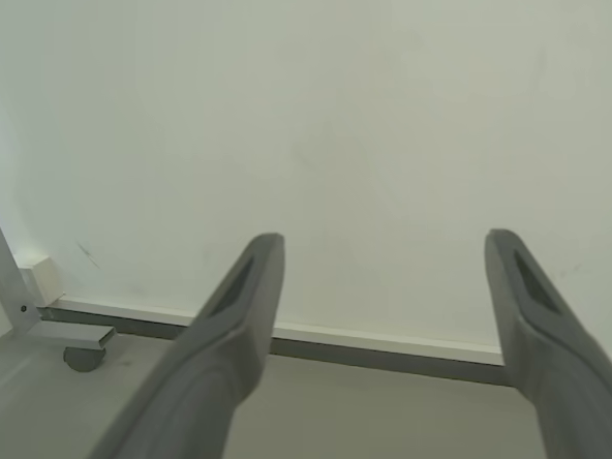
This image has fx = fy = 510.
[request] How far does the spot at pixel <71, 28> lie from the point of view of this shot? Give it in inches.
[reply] Close to 30.7in.
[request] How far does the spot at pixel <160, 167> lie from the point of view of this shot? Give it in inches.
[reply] Close to 32.3in.
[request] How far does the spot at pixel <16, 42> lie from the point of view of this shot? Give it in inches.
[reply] Close to 33.0in.
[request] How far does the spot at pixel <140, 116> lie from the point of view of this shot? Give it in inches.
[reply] Close to 31.3in.
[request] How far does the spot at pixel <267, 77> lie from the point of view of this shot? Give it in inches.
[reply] Close to 26.7in.
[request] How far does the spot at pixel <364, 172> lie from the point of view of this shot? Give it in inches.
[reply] Close to 26.5in.
